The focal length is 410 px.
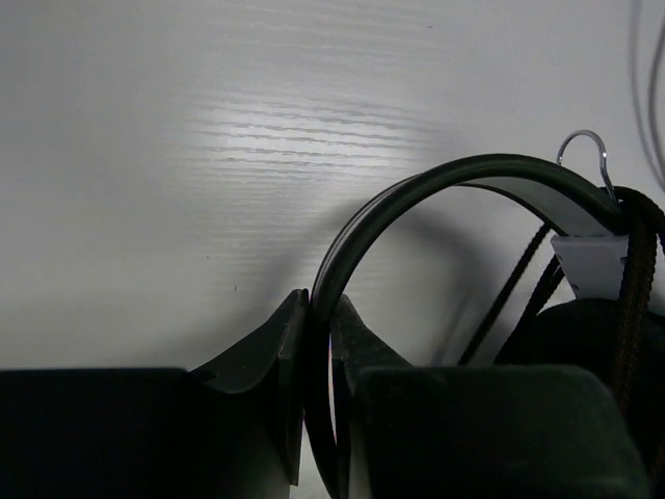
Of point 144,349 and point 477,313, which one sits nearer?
point 144,349

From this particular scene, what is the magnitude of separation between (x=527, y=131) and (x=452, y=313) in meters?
0.106

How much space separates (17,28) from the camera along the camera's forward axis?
0.135 meters

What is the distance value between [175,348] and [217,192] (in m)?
0.063

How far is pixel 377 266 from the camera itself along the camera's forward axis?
18.8 cm

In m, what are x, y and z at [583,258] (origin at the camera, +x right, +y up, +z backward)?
(0.095, -0.001, -0.155)

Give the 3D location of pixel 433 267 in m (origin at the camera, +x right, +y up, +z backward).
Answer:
(0.048, -0.006, -0.200)

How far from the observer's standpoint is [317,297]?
121mm

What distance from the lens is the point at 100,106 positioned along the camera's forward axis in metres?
0.145

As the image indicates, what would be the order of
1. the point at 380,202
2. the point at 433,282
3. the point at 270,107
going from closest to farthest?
the point at 380,202 → the point at 270,107 → the point at 433,282

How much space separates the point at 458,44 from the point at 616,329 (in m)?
0.149

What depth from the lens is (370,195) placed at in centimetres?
18.5

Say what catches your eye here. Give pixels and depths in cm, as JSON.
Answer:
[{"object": "thin black headband", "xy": [436, 182], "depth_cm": 12.2}]

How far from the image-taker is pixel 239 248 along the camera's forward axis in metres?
0.165

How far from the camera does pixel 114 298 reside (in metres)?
0.150

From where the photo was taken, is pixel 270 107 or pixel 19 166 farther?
pixel 270 107

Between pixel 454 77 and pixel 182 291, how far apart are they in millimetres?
161

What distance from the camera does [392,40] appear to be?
186 millimetres
